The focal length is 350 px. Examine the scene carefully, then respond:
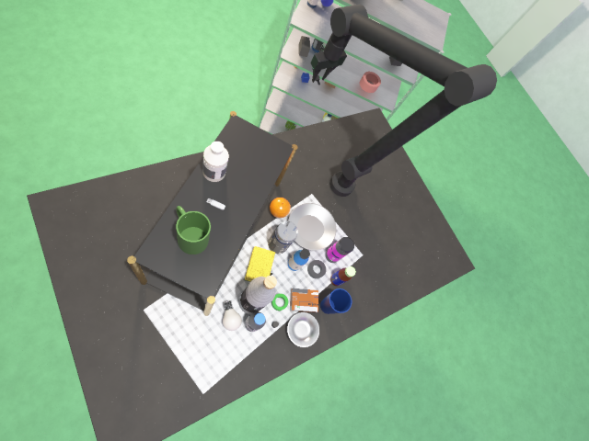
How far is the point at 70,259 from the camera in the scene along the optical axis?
100.7 centimetres

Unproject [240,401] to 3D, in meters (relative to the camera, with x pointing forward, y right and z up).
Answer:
(1.822, -0.278, -0.933)

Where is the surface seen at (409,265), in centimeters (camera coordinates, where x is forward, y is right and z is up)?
(130.1, 42.6, -16.5)

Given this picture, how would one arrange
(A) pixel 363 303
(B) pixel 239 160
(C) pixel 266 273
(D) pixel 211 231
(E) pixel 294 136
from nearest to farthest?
(D) pixel 211 231 → (B) pixel 239 160 → (C) pixel 266 273 → (A) pixel 363 303 → (E) pixel 294 136

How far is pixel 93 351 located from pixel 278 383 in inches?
46.64

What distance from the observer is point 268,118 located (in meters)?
2.51

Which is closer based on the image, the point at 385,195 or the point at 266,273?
the point at 266,273

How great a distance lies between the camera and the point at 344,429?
1905mm

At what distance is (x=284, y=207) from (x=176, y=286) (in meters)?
0.42

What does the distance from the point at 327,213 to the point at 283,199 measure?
17.5 cm

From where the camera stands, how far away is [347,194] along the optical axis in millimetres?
1314

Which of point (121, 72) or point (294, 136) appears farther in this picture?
point (121, 72)

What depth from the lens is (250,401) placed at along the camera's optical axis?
1.83m

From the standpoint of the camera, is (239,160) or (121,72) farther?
(121,72)

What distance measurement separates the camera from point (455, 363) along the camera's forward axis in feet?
7.27

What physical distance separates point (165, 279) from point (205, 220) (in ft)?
1.14

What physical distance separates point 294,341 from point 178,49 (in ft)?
7.63

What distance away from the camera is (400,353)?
2146 millimetres

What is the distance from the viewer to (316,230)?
124.6 centimetres

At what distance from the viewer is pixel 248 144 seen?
1.02 meters

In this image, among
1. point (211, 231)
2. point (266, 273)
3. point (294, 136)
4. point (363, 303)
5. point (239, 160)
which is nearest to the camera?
point (211, 231)

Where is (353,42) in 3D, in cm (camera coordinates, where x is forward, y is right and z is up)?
(176.9, 29.8, 89.3)

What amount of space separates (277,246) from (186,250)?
34.4cm
